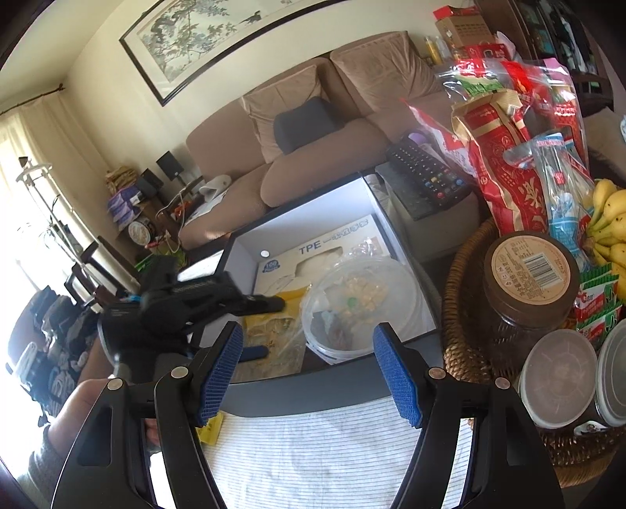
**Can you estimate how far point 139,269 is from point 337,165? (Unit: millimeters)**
1685 mm

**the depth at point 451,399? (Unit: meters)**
0.059 m

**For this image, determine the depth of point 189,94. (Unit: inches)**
53.3 in

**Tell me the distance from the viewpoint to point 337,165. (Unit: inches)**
38.3 in

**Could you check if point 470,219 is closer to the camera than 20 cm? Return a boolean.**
False

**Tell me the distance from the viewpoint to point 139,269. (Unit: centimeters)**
160.6 cm

